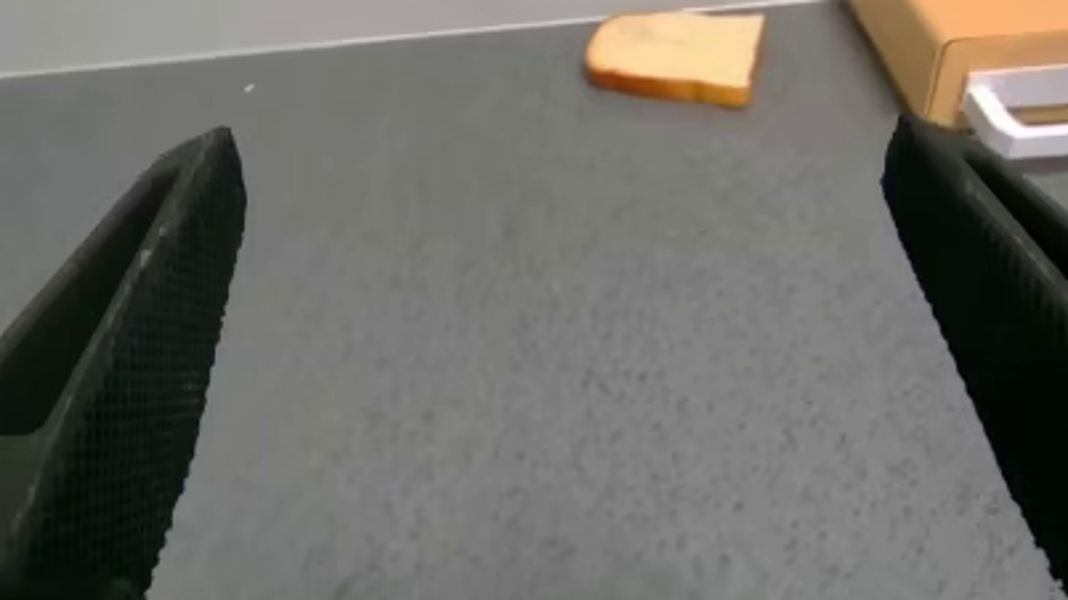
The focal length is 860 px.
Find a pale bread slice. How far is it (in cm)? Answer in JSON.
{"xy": [662, 54], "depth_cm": 67.5}
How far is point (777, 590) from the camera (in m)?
0.370
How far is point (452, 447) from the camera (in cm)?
44.5
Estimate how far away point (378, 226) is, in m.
0.587
